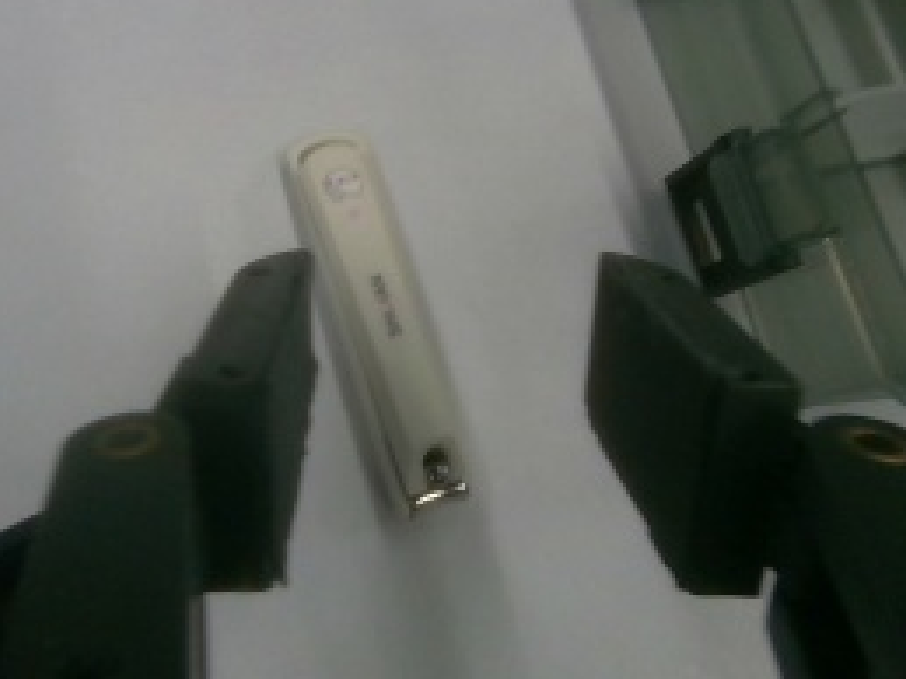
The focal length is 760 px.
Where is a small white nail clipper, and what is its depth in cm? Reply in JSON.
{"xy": [379, 313], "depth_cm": 13.6}
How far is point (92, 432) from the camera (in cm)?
6.8
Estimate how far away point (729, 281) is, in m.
0.14
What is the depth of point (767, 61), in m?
0.13
